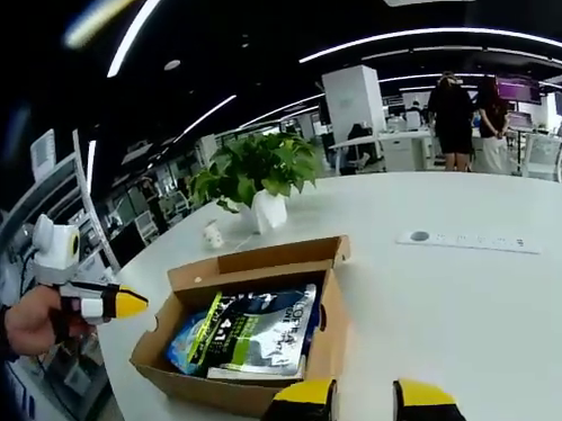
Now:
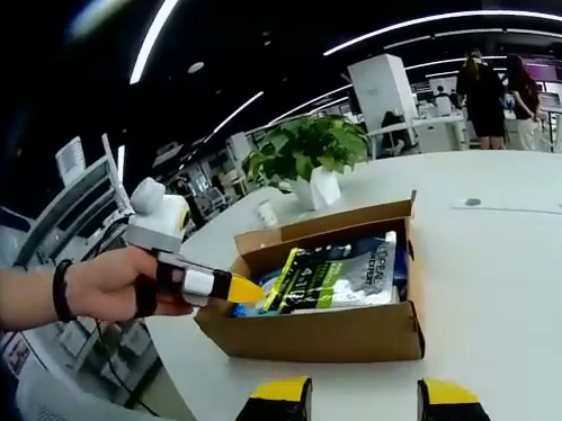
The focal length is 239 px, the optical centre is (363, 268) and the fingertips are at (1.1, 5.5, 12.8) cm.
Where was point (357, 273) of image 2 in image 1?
[271, 333]
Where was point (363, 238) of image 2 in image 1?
[283, 289]
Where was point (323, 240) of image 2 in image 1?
[247, 287]
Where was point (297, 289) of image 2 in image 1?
[216, 342]
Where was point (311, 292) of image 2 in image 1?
[227, 349]
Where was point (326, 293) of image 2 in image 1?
[239, 353]
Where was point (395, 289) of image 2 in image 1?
[303, 359]
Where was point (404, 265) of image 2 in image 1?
[313, 332]
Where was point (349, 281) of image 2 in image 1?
[261, 343]
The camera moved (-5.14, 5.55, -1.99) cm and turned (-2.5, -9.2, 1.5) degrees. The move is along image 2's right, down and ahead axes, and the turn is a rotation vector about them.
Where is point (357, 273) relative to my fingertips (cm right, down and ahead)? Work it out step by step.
In image 1: (271, 333)
Lens distortion: too large to triangulate
Depth ≈ 26.5 cm
Right of the camera = (x - centre x) * depth / focal length = (357 - 363) * 26.5 / 239 = -0.7 cm
Down from the camera = (y - centre y) * depth / focal length = (273 - 268) * 26.5 / 239 = 0.6 cm
Offset = (right, down, depth) - fingertips = (-0.7, 0.6, 26.5) - (1.1, 5.5, 12.8) = (-1.8, -4.9, 13.7) cm
Between the fingers? no
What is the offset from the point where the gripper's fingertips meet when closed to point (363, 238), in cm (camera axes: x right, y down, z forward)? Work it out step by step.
In image 1: (283, 289)
Lens distortion: small
With the camera's turn undone = (283, 289) rotated by (2.5, 9.2, -1.5) degrees = (324, 279)
Shift in y = 279 - 238 = 41 px
Pixels from centre = 279 - 268 = 11 px
Depth = (focal length * move down - pixels from centre * move ahead) / shift = (239 * 5.55 - 11 * (-1.99)) / 41 = (1326.45 - (-21.89)) / 41 = 1348.34 / 41 = 32.9 cm
Right of the camera ≈ 0.0 cm
Down from the camera ≈ -4.3 cm
Offset = (right, down, depth) - fingertips = (0.0, -4.3, 32.9) - (1.1, 5.5, 12.8) = (-1.1, -9.8, 20.1) cm
Between the fingers? no
